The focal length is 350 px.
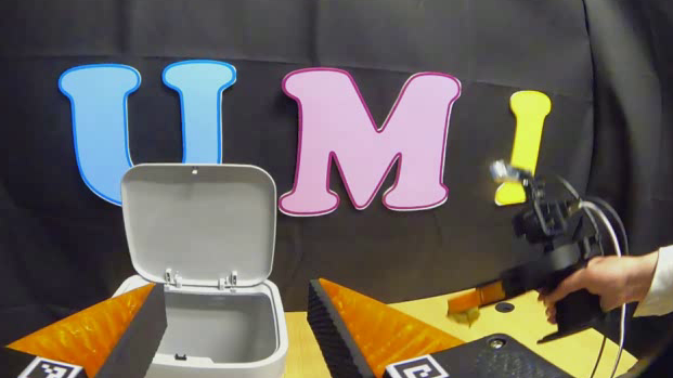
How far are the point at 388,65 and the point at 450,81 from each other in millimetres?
145

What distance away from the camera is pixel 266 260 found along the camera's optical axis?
46.1cm

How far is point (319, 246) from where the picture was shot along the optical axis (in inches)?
28.66

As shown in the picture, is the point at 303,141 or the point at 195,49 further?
the point at 303,141

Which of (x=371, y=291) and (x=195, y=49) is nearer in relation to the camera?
(x=195, y=49)

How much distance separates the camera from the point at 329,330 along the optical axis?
0.124 metres

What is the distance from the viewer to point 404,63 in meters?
0.632

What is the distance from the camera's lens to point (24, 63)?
41.4 cm

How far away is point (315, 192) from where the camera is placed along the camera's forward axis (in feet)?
2.213

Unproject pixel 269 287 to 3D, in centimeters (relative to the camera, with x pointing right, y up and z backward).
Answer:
(-8.6, -16.0, -46.9)

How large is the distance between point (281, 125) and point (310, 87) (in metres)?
0.095

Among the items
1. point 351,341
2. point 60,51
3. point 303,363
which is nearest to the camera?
point 351,341

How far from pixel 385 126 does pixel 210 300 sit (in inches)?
18.19

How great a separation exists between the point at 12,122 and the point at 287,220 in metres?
0.613

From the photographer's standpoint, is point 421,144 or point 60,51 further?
point 421,144

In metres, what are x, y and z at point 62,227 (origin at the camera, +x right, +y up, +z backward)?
(-0.559, -0.123, -0.563)

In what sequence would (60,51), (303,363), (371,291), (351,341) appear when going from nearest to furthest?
(351,341), (60,51), (303,363), (371,291)

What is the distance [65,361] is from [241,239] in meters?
0.377

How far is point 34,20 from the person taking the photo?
1.280 feet

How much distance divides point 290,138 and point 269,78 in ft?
0.428

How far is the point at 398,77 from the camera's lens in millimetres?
636

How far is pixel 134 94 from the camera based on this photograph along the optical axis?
0.514m

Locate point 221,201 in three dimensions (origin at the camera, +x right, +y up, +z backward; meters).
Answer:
(-0.141, -0.020, -0.414)
